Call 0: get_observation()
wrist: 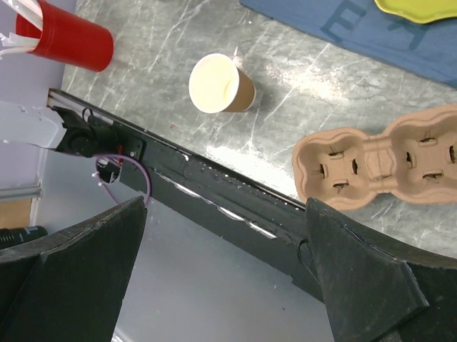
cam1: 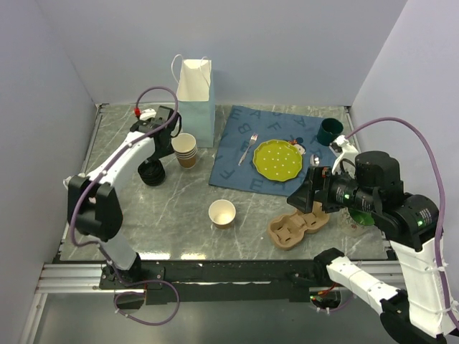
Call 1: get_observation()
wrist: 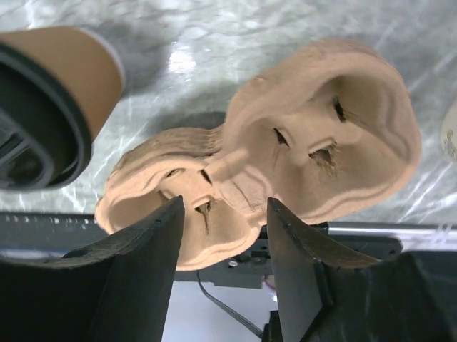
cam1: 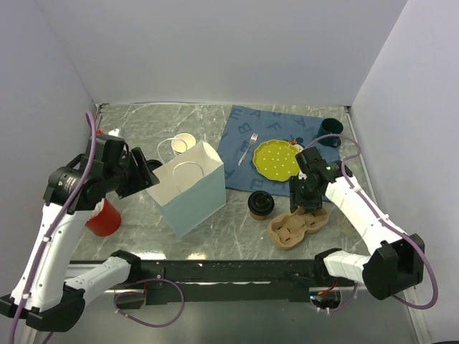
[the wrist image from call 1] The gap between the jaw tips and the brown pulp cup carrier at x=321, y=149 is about 9.8 cm.
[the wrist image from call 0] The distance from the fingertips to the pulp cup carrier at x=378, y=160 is 25.8 cm.
